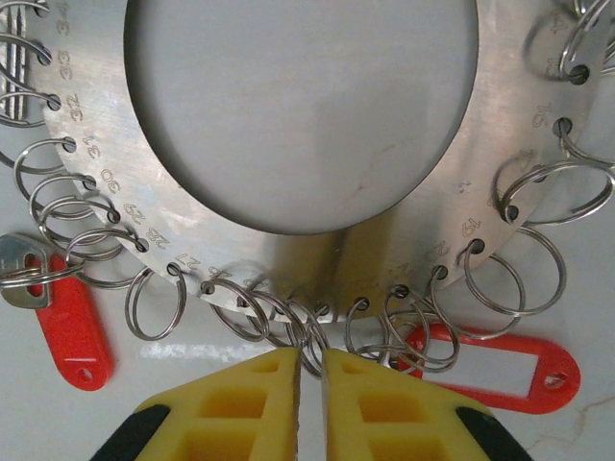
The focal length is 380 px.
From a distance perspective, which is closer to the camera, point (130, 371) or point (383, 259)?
point (383, 259)

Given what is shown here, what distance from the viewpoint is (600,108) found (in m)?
0.089

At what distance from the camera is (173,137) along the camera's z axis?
0.351ft

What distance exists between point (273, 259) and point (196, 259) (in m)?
0.024

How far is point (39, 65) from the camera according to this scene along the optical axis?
0.350 feet

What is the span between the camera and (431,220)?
0.335ft

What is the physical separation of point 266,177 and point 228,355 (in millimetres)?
60

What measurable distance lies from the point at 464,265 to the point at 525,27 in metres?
0.060

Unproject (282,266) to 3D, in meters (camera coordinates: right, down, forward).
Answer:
(-0.007, 0.011, 0.112)

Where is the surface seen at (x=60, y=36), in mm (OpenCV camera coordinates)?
(-68, -54, 104)

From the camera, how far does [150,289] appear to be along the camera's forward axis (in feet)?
0.398

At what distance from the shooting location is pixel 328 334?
11.6 cm

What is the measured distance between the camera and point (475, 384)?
11.3 centimetres

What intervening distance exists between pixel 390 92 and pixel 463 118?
19mm

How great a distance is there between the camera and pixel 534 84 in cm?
9.0

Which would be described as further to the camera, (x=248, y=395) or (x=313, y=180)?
(x=313, y=180)

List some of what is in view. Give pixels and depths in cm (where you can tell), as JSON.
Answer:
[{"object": "keyring", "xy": [259, 313]}, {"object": "small split ring", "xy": [312, 340]}, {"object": "metal key", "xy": [21, 257], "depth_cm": 12.3}]

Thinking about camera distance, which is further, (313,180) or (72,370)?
(72,370)
